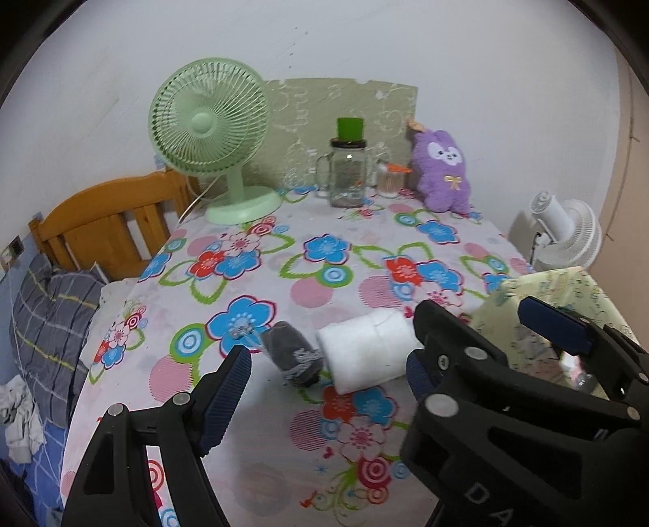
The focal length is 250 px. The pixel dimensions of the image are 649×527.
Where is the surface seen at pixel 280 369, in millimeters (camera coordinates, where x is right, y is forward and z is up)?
(-38, 194, -70)

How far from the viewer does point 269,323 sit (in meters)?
0.276

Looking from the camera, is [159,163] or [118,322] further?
[159,163]

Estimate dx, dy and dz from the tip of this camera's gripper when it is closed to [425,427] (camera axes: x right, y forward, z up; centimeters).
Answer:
(2.2, -8.4, 0.2)

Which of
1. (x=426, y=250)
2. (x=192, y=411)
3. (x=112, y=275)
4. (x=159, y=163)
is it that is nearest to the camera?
(x=192, y=411)

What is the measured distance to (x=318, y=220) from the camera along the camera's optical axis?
0.461 meters

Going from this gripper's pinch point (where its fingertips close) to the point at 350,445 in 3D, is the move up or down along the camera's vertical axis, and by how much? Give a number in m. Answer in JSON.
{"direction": "down", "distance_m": 0.099}

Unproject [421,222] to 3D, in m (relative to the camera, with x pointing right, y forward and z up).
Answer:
(0.187, 0.461, 0.120)

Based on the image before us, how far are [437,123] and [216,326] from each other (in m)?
0.659

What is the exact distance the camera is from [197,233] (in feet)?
1.438

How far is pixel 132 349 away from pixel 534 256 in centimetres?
99.2

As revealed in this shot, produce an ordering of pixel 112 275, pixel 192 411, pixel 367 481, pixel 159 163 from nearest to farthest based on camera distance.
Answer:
pixel 192 411, pixel 367 481, pixel 159 163, pixel 112 275

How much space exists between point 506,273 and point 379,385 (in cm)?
30.5

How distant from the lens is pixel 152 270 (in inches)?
13.92

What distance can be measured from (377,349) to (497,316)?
0.378ft

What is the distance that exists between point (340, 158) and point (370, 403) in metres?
0.422

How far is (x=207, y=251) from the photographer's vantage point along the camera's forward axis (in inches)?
15.33

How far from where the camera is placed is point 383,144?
1.781 feet

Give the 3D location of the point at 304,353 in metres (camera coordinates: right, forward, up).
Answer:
(-0.018, 0.194, -0.056)

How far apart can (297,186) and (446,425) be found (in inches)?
25.09

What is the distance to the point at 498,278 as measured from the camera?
33.2 centimetres

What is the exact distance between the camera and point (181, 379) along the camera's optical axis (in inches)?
8.46

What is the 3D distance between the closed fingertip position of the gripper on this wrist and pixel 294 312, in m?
0.163

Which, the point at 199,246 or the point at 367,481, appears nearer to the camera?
the point at 367,481

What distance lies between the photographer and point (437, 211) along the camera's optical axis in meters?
0.500

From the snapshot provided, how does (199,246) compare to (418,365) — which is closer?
(418,365)

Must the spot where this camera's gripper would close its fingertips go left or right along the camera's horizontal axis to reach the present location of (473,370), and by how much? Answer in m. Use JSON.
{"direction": "right", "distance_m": 0.041}
